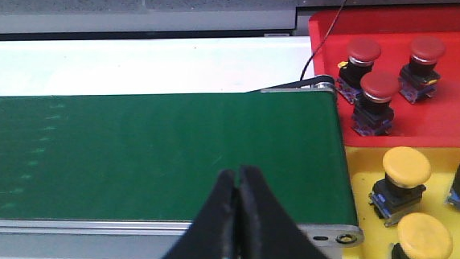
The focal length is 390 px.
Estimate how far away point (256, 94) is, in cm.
41.4
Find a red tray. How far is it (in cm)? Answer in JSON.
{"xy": [459, 116], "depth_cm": 45.7}
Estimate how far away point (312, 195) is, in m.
0.326
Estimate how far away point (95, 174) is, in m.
0.358
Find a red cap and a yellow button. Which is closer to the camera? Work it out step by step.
Red cap: at (363, 48), depth ≈ 44.1 cm
Yellow button: at (425, 239), depth ≈ 28.4 cm
Comparison: 28.4 < 44.1
Closer: yellow button
